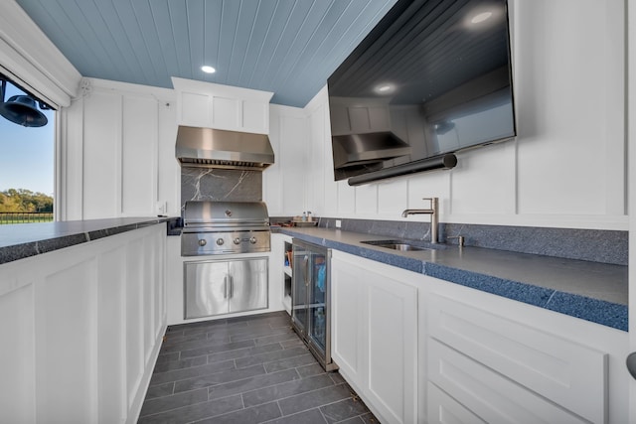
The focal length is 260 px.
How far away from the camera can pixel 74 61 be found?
2639 mm

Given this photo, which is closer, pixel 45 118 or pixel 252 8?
pixel 252 8

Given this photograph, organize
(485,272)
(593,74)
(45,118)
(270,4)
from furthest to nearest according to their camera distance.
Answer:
(45,118), (270,4), (593,74), (485,272)

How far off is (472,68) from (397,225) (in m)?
1.12

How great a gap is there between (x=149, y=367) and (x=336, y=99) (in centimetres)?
260

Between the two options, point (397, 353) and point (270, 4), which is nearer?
point (397, 353)

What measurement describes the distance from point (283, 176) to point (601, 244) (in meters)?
3.28

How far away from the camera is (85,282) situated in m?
0.88

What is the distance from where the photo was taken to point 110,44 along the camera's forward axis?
235 centimetres

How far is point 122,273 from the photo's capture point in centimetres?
124

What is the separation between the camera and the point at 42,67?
233cm

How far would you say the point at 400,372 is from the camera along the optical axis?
120 cm

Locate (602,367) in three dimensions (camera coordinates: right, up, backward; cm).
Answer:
(63, -34, -57)

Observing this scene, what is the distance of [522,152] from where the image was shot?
125 cm

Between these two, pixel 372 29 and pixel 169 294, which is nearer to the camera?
pixel 372 29

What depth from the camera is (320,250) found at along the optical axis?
2.01m

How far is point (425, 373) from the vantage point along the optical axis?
106 cm

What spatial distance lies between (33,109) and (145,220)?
2.16m

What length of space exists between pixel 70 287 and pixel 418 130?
5.80ft

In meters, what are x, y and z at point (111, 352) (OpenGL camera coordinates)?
(-0.87, -0.59, -1.09)

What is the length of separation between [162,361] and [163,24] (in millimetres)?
2724

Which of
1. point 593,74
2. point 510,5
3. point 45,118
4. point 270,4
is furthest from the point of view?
point 45,118

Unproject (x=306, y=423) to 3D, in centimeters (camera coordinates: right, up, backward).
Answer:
(-6, -120, -147)
